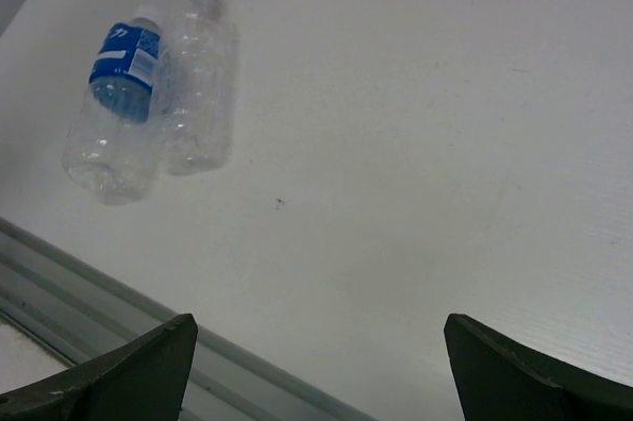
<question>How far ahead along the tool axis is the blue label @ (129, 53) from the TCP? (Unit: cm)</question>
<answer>approximately 31.5 cm</answer>
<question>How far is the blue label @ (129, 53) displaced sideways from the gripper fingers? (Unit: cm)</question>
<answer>left by 17.5 cm</answer>
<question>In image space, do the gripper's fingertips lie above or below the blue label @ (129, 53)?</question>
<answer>below</answer>
